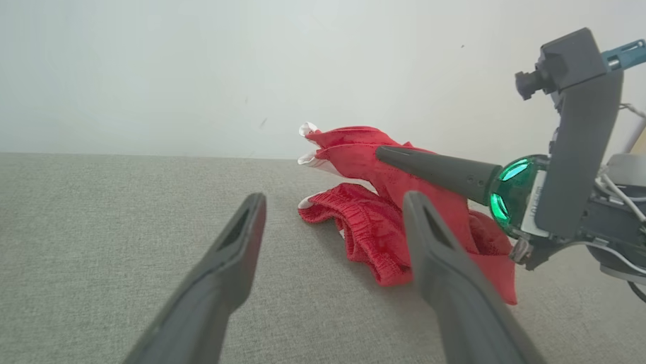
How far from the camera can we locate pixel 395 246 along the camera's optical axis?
0.867 feet

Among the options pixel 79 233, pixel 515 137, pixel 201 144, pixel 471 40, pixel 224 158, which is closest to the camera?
pixel 79 233

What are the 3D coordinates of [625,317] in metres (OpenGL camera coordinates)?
(0.319, -0.142, -0.337)

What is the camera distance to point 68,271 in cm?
23.0

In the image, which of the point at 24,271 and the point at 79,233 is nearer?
the point at 24,271

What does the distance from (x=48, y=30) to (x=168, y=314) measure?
1.829ft

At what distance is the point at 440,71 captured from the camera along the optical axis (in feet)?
2.35

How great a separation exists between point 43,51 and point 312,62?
0.39 m

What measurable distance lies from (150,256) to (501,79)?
81.5 centimetres

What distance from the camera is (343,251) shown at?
0.32m

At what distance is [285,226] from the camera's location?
33.0 cm

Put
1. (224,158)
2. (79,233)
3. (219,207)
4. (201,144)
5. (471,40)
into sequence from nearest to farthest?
1. (79,233)
2. (219,207)
3. (224,158)
4. (201,144)
5. (471,40)

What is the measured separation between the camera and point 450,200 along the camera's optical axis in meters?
0.24

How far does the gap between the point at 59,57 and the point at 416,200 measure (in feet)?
1.84

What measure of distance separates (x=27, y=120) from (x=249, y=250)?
573mm

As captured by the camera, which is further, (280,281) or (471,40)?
(471,40)

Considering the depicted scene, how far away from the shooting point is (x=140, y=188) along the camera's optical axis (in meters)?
0.34

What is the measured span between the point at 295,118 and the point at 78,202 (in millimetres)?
399

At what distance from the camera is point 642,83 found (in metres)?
0.93

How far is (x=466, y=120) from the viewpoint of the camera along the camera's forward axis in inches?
31.54

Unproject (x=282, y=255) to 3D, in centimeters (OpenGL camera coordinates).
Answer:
(-3.3, -6.3, -29.2)

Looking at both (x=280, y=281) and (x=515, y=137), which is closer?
(x=280, y=281)

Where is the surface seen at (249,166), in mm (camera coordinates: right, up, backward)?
(-91, 20, -445)
